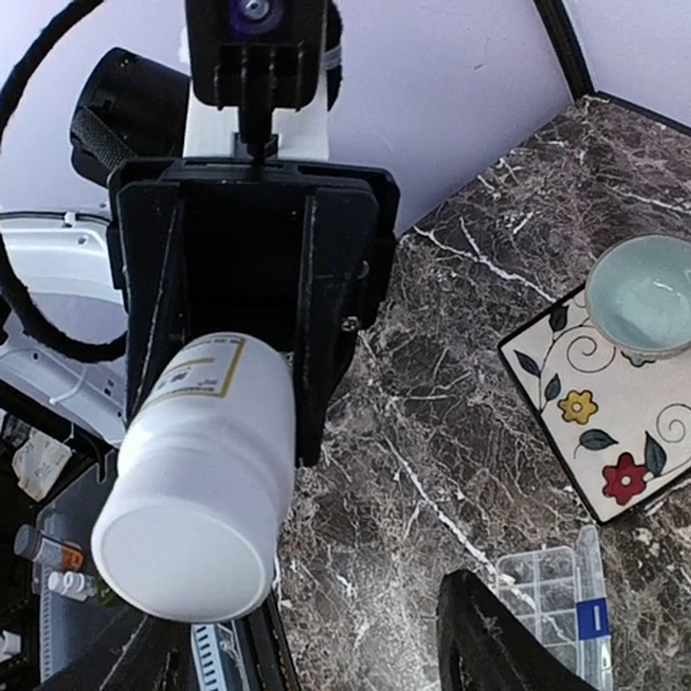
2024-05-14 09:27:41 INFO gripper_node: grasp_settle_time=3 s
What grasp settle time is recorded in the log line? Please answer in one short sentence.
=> The recorded grasp settle time is 3 s.
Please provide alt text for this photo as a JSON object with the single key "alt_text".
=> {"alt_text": "A black gripper with a white bottle between its jaws, beside a marble-patterned surface with a pale bowl on a floral tile."}
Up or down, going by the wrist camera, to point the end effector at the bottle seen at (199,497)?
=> up
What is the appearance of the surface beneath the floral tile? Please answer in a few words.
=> Dark brown, marble-patterned surface with white veins
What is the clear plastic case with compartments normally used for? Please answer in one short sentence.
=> It is normally used for storing and sorting small items.
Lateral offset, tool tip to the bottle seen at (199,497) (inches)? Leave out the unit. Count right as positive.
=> -0.6
